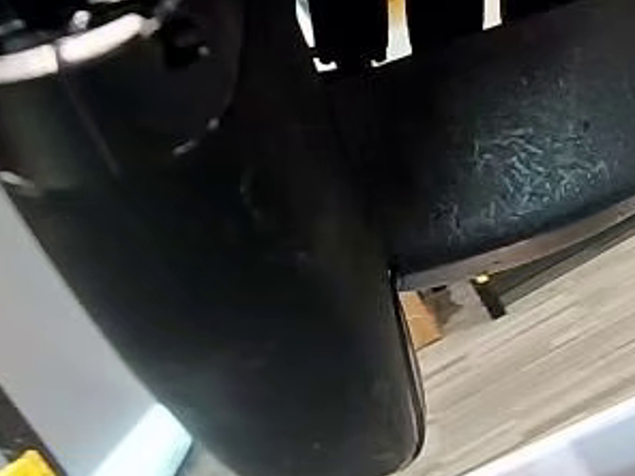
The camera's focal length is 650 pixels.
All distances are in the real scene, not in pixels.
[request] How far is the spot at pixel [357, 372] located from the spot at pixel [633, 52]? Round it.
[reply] About 6 cm, straight-line.
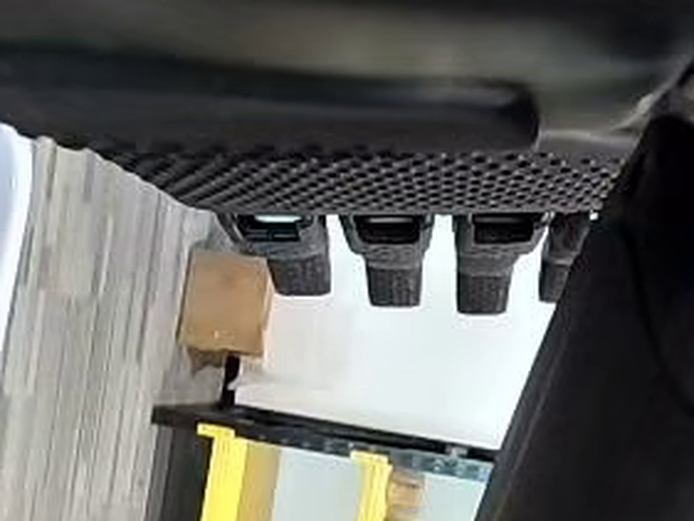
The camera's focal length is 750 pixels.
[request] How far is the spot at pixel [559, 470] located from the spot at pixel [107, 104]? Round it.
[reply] About 5 cm, straight-line.
